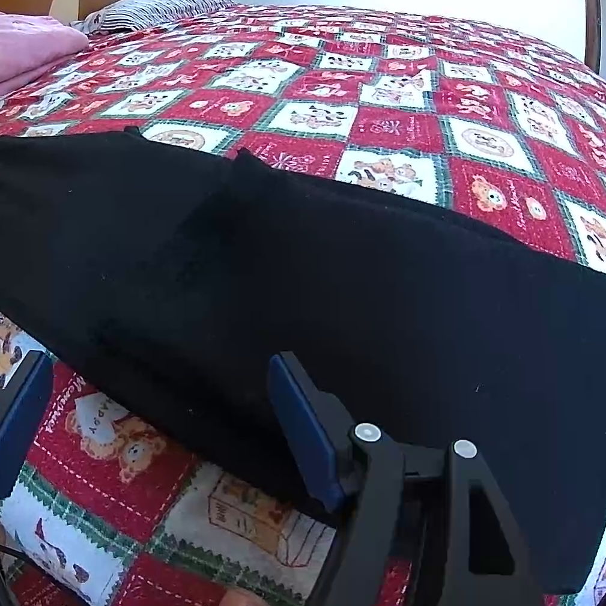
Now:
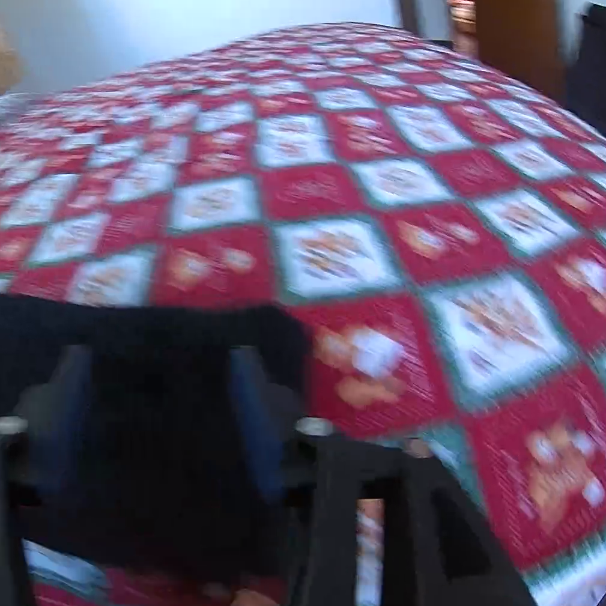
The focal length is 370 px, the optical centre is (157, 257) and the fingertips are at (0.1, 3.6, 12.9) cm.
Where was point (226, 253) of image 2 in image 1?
[521, 196]
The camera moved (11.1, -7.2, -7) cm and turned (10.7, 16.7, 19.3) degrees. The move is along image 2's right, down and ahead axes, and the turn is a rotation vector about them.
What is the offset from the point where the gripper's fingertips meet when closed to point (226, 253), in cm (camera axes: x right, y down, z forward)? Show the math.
In image 1: (521, 196)
Lens distortion: too large to triangulate
Depth by eye ≈ 29.6 cm
Right of the camera = (x - centre x) · depth / focal length = (226 - 157) · 29.6 / 370 = 5.5 cm
Down from the camera = (y - centre y) · depth / focal length = (253 - 257) · 29.6 / 370 = -0.3 cm
Offset = (right, down, depth) - fingertips = (5.5, -0.3, 29.6) - (0.1, 3.6, 12.9) = (5.4, -3.9, 16.7) cm
Would the fingertips close on that exact spot? no
